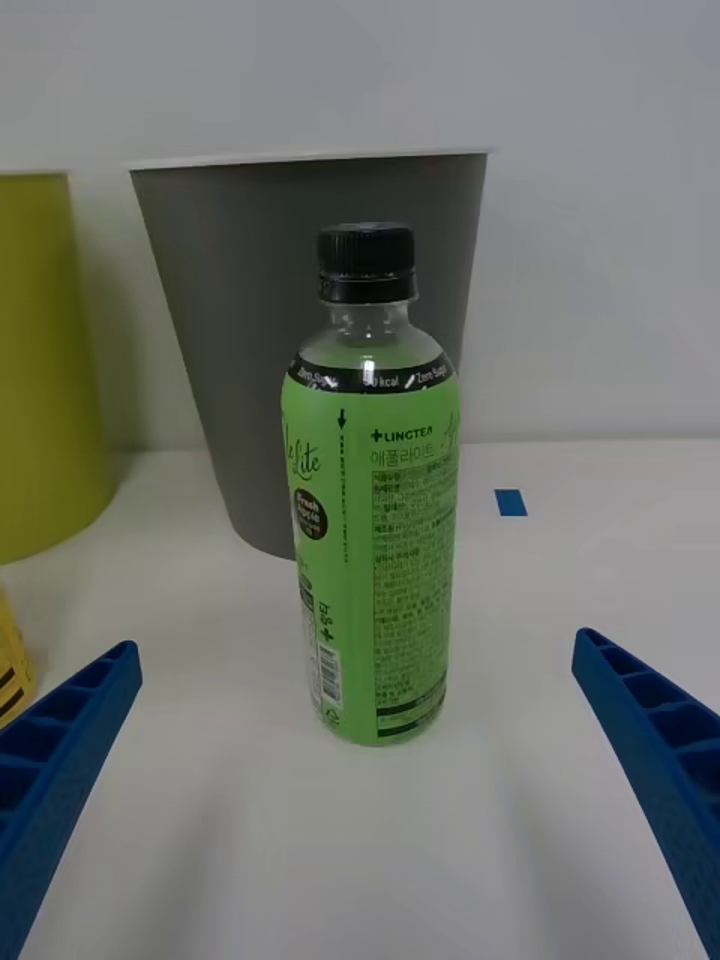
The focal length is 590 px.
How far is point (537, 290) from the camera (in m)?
0.460
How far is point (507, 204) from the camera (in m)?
0.430
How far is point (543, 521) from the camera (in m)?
0.407
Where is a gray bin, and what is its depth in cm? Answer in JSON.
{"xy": [239, 272], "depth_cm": 28.2}
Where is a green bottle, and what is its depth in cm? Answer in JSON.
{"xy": [371, 425], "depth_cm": 18.0}
